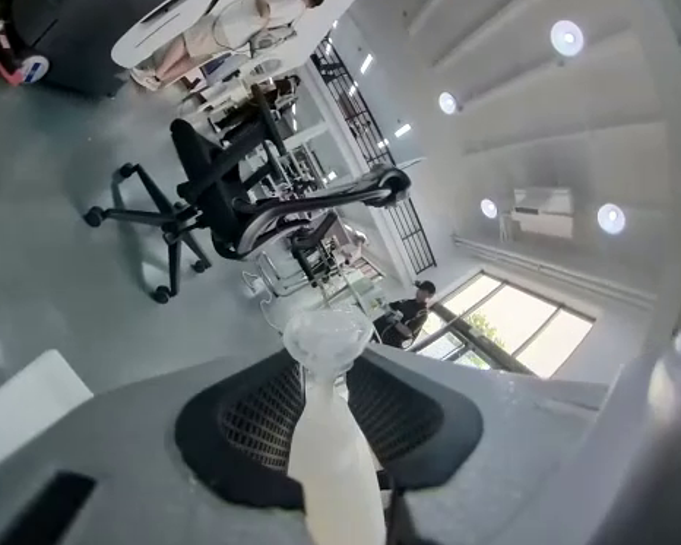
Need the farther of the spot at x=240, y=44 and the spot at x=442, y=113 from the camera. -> the spot at x=442, y=113
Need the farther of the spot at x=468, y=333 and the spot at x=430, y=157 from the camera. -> the spot at x=430, y=157
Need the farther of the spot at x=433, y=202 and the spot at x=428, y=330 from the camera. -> the spot at x=433, y=202
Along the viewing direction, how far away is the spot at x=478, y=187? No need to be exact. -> 5.8 m
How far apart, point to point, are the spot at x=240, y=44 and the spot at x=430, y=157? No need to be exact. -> 6.3 m
